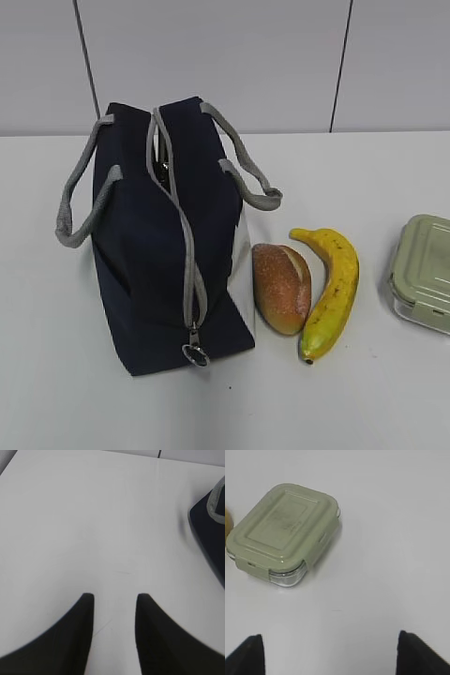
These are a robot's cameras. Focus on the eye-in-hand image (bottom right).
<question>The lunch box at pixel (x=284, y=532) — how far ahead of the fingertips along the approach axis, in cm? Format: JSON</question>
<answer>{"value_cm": 29.3}</answer>
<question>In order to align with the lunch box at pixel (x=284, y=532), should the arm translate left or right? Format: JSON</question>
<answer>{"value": "left"}</answer>
